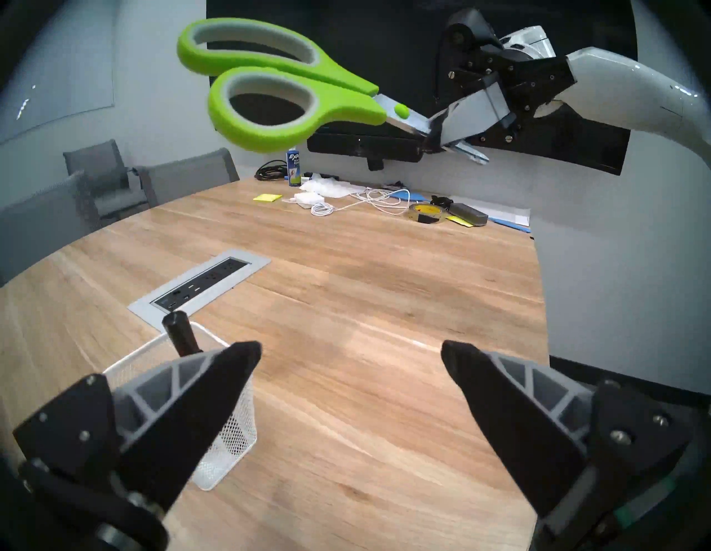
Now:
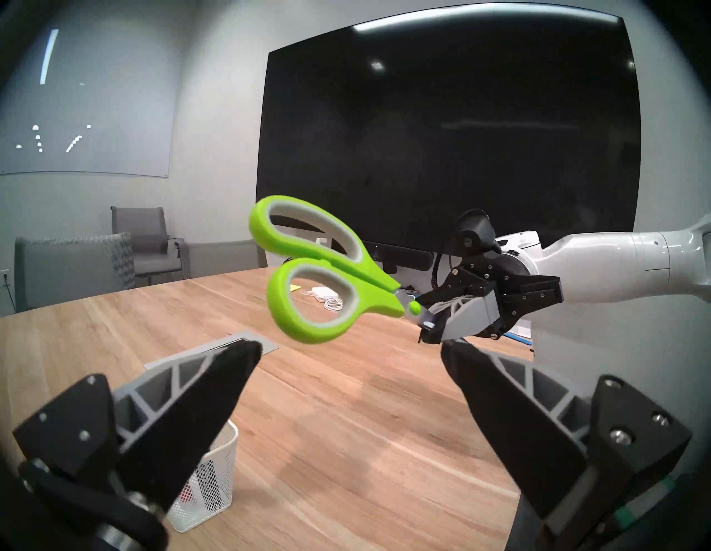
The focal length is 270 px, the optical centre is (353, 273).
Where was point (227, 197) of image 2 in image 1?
[180, 110]
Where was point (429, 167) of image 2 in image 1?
[414, 40]
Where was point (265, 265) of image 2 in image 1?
[236, 178]
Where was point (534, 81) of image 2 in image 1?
out of view
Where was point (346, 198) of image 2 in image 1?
hidden
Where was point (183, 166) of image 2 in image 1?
[127, 88]
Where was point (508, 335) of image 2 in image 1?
[507, 224]
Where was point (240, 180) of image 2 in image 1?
[191, 88]
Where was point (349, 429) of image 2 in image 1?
[366, 333]
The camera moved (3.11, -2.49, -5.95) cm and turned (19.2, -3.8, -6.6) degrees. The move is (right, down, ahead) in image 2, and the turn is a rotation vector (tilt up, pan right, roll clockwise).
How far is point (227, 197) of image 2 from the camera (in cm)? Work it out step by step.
Same point in image 1: (180, 110)
Lens distortion: too large to triangulate
Depth: about 182.8 cm
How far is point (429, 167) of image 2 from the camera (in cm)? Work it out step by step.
Same point in image 1: (414, 40)
Lens distortion: too large to triangulate
Depth: about 99.3 cm
